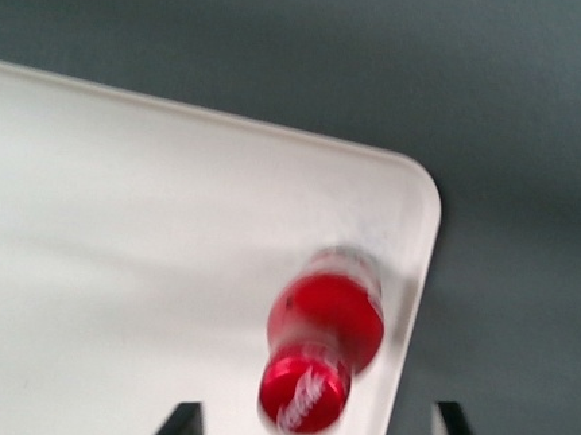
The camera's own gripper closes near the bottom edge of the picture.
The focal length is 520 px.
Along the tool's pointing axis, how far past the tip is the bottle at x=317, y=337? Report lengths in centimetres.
3.3 centimetres forward.
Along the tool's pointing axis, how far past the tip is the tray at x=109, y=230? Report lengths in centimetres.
18.4 centimetres forward.
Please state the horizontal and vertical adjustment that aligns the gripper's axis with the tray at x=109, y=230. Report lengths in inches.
You'd move 5.6 inches to the left and 1.5 inches up.
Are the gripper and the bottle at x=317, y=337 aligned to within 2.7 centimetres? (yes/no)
Yes.
